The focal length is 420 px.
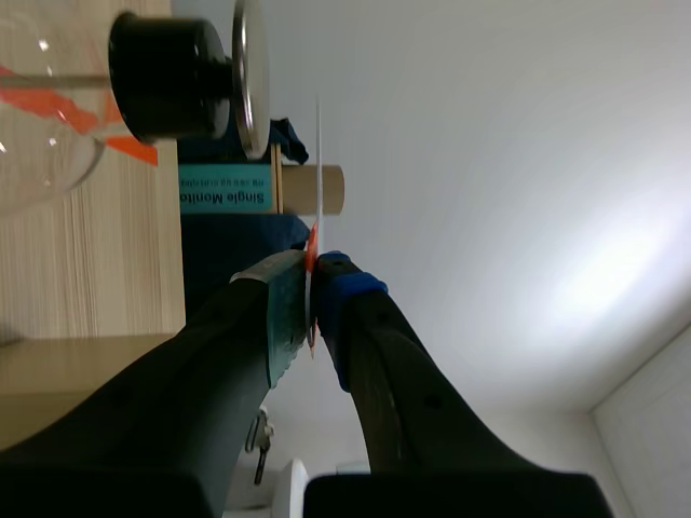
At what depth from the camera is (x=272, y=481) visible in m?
2.193

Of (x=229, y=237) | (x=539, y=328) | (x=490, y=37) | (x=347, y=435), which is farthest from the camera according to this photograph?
(x=347, y=435)

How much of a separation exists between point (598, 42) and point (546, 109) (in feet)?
0.535

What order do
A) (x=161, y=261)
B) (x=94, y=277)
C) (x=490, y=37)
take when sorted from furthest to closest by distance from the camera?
(x=490, y=37)
(x=161, y=261)
(x=94, y=277)

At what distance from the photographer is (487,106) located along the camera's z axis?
0.979 metres

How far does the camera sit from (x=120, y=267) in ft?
1.127

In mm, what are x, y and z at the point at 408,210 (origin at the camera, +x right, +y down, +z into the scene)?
(161, -130, 1210)

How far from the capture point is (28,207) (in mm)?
241

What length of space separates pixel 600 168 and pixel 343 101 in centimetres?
70.9

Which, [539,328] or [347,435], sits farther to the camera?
[347,435]

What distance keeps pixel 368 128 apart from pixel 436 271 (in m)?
0.586

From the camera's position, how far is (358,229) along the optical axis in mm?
1256

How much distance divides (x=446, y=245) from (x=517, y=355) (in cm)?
81.2

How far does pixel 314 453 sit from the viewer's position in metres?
2.275

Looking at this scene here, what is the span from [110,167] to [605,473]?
2613 mm

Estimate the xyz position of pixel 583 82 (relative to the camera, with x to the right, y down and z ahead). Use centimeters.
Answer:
(52.3, -39.3, 94.2)

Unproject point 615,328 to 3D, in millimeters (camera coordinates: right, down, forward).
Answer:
(1059, 291, 1677)

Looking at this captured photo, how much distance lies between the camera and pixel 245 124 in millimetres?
123

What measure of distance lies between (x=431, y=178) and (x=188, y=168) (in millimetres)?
722

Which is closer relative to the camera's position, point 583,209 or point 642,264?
point 583,209

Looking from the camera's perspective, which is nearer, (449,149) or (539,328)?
(449,149)

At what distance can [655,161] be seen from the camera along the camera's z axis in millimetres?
1097

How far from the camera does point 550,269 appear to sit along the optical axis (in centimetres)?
140.9
